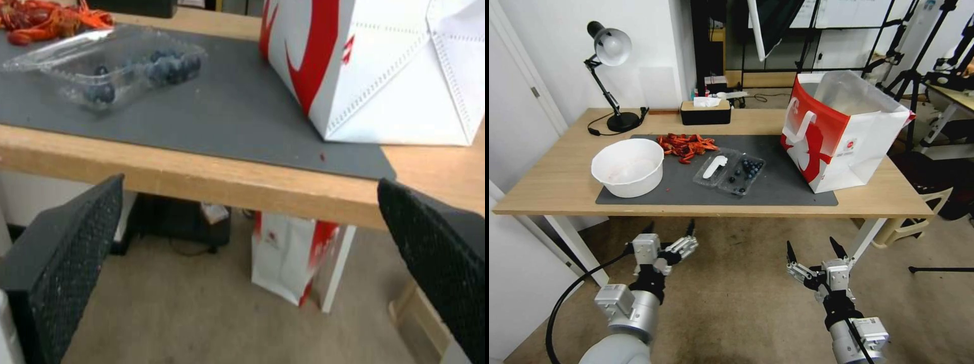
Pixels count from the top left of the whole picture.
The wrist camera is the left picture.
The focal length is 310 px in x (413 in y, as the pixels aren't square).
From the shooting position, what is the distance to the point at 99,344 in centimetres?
99.7

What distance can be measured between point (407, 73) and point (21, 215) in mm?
1362

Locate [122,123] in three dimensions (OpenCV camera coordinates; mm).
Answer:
(-131, -47, 323)

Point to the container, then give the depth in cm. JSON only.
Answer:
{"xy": [128, 72], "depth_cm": 33.9}

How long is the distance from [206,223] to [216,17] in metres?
0.710

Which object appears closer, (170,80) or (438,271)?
(438,271)

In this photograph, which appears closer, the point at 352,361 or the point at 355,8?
the point at 355,8

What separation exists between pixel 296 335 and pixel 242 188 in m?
0.951

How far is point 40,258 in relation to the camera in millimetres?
68

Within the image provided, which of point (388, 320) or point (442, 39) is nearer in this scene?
point (442, 39)

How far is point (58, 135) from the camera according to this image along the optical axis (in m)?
0.291

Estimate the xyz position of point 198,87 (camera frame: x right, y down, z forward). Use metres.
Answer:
(-0.062, -0.098, 0.419)

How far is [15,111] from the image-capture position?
311 millimetres

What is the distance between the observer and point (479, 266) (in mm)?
79

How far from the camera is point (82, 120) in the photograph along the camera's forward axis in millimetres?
316

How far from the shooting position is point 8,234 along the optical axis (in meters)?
1.152

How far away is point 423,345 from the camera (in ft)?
3.857

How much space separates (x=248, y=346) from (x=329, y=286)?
1.099 feet
